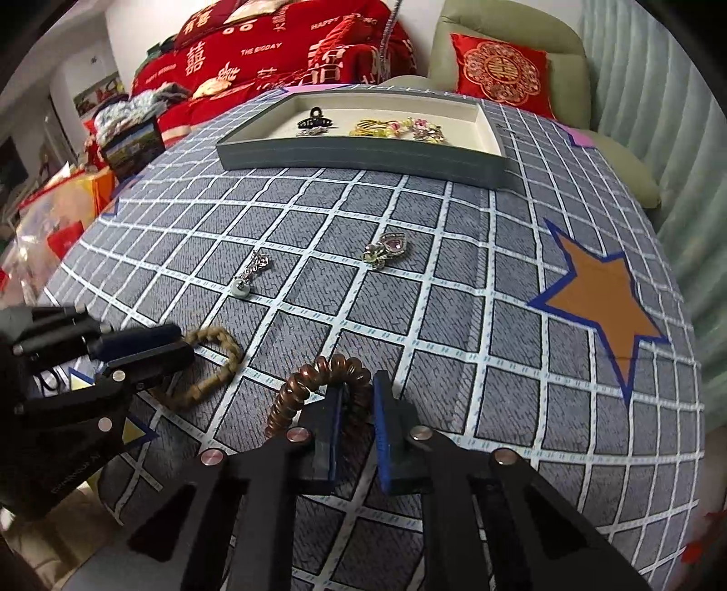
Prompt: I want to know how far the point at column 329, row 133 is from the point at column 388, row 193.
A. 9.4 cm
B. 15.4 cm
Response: B

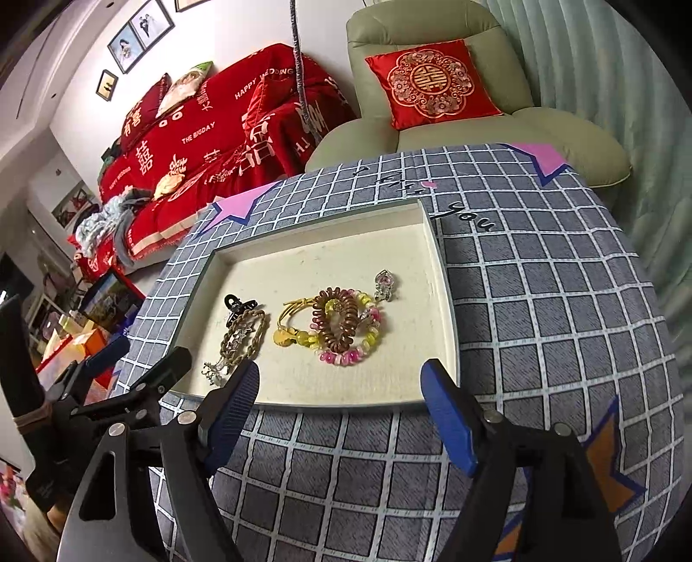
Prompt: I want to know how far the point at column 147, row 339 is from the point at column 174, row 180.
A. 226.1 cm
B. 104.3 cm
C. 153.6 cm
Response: C

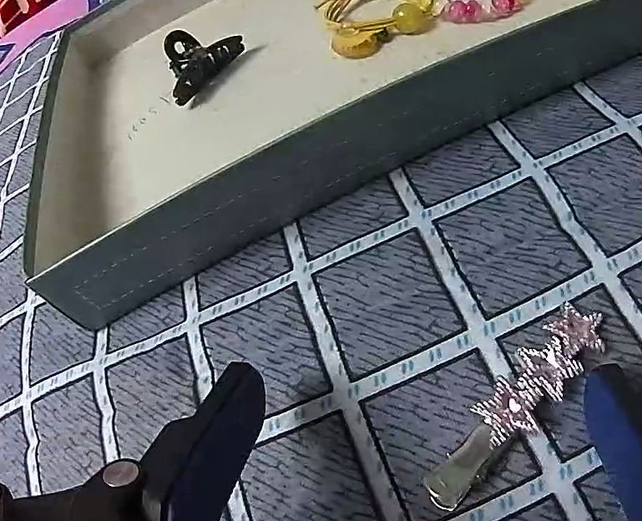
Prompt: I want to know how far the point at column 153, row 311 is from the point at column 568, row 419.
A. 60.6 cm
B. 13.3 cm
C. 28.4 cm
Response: B

